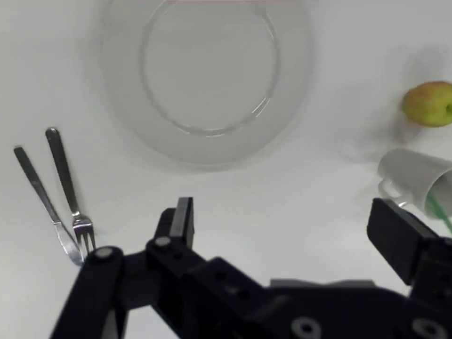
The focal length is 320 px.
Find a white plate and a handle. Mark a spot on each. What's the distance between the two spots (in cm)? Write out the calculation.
White plate: pixel (207, 60), depth ~ 39.5 cm
Handle: pixel (52, 134), depth ~ 39.1 cm
Gap across the image ~ 20.9 cm
Depth gap = 39.5 - 39.1 = 0.4 cm
Distance = sqrt(gap across the image**2 + depth gap**2) = sqrt(20.9**2 + 0.4**2) = 20.9 cm
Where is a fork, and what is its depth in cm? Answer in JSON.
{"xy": [81, 221], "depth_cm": 44.5}
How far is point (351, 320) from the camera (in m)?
0.076
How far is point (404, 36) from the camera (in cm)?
45.8
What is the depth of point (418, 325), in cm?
7.1
